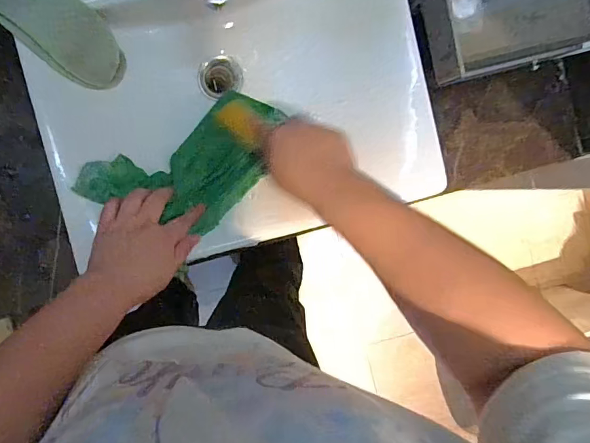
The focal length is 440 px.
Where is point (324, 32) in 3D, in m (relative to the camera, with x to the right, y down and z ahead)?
(0.033, -0.250, 0.596)

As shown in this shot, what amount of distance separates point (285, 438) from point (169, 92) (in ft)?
1.623

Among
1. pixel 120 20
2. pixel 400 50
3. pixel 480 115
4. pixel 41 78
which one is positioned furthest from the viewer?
pixel 480 115

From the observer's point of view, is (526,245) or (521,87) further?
(526,245)

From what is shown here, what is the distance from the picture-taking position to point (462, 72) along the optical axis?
606 mm

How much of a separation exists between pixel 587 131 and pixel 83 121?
0.748 metres

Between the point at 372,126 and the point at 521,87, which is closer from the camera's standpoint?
the point at 372,126

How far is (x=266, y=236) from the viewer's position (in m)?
0.546

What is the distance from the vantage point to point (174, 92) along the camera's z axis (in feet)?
1.948

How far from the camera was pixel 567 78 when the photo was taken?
2.491 feet

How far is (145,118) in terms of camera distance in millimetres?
580

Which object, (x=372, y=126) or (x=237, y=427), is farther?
(x=372, y=126)

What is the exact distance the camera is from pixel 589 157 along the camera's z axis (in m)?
0.811

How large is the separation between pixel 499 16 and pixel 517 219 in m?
1.150

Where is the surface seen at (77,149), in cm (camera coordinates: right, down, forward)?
(-26.9, -8.9, 50.3)

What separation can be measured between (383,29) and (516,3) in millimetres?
200

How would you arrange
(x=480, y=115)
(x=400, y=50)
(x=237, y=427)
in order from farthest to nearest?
(x=480, y=115) > (x=400, y=50) > (x=237, y=427)

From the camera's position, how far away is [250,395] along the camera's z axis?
255 millimetres

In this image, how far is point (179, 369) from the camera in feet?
0.927

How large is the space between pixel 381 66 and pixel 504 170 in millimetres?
291

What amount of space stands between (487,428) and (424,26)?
19.68 inches

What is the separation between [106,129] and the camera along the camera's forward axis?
54.1 cm

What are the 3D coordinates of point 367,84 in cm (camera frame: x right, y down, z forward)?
(8.9, -18.3, 61.0)
